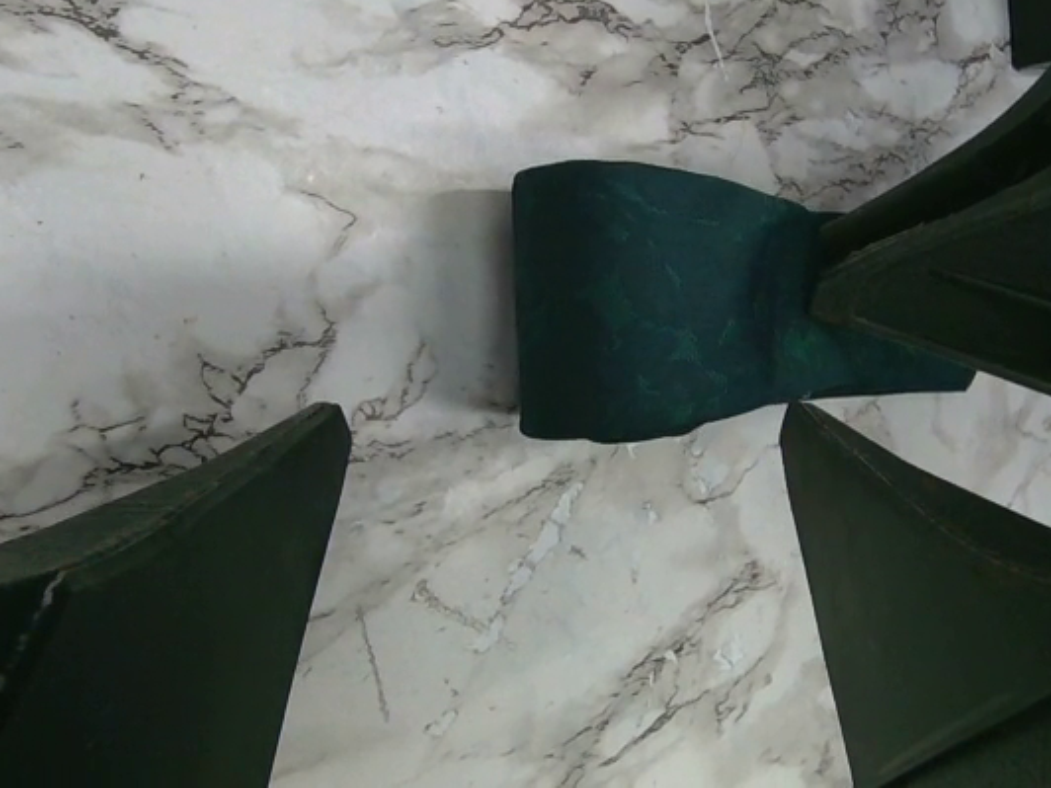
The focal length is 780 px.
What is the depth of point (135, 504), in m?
0.095
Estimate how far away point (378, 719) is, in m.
0.196
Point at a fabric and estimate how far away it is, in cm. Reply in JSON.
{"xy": [660, 279], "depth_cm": 19.0}
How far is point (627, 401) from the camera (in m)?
0.185
